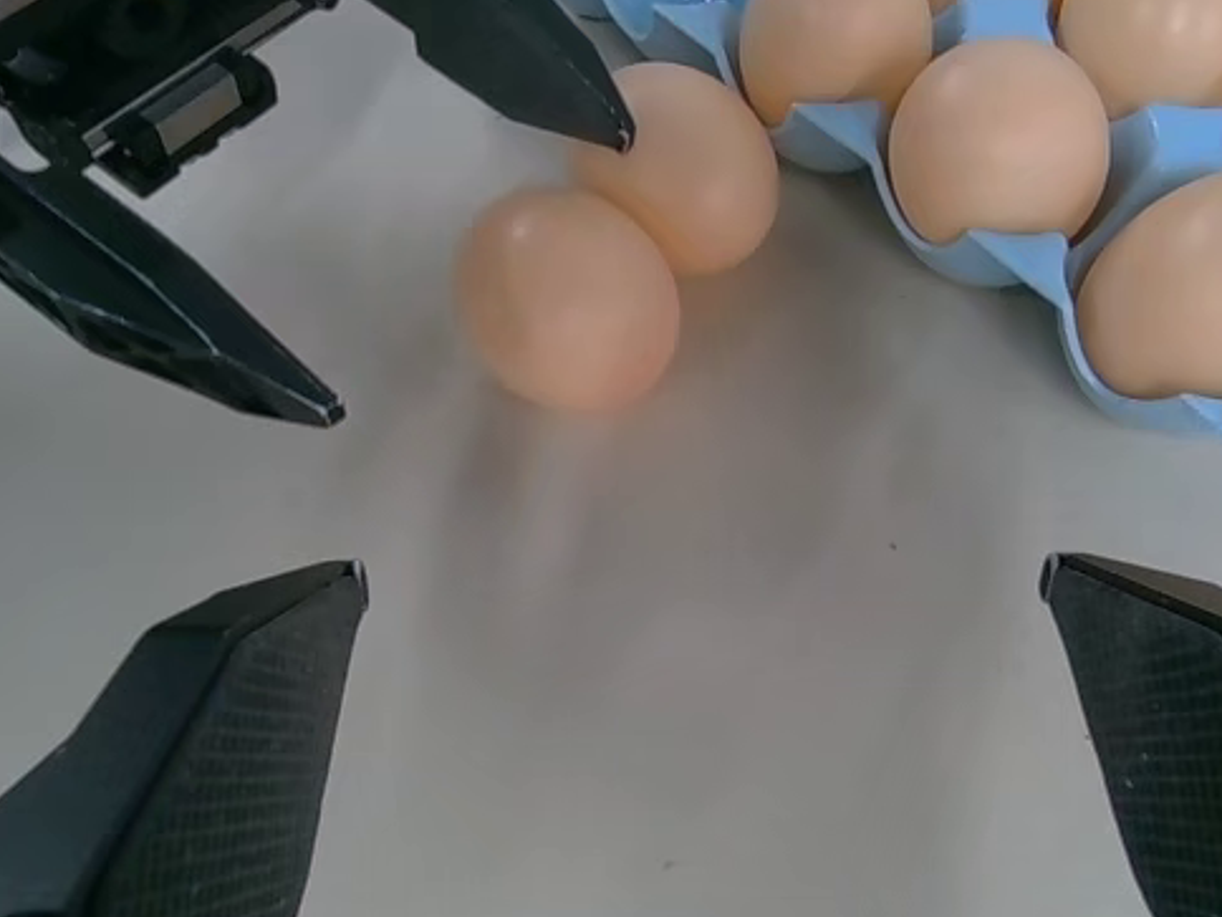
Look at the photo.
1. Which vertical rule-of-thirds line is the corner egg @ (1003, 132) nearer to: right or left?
right
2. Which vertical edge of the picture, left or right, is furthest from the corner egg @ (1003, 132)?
left
